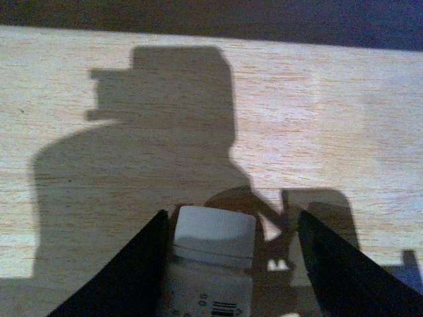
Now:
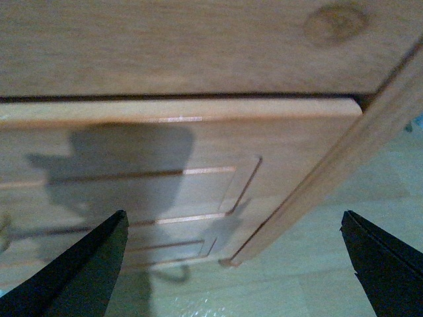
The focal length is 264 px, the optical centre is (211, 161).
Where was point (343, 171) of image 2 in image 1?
out of view
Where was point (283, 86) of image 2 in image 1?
out of view
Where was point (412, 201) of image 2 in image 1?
out of view
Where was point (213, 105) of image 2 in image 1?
out of view
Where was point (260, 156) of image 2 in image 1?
out of view
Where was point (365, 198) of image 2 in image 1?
out of view
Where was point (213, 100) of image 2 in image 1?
out of view
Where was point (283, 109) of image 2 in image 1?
out of view
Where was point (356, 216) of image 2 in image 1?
on the gripper
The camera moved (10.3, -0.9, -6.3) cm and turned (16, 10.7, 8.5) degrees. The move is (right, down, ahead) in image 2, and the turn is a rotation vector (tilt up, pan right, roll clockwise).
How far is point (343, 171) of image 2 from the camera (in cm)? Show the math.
Match in image 1: out of view, so can't triangulate
Estimated depth ≈ 18.0 cm
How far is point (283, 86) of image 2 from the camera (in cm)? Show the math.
Match in image 1: out of view, so can't triangulate
Estimated depth ≈ 10.7 cm
